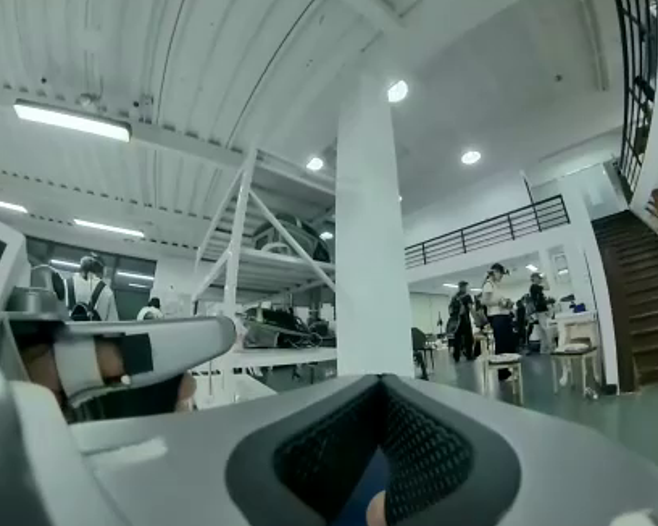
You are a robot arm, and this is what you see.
(1) From the camera's point of view, which is nearer: the spot at pixel (565,57) or the spot at pixel (318,312)?
Solution: the spot at pixel (565,57)
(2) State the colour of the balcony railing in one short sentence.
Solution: The balcony railing is black.
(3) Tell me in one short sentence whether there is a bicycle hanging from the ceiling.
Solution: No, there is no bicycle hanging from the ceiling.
(4) Which of these two is further from the camera: the spot at pixel (570,229), the spot at pixel (286,189)?
Solution: the spot at pixel (570,229)
(5) Can you tell how far the spot at pixel (483,234) is from the camera (meters)?
Solution: around 5.3 m
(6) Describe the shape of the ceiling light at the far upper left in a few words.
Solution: Long and rectangular.
(7) Report the depth value at the spot at (371,241). Give it in meters.
Solution: around 1.0 m
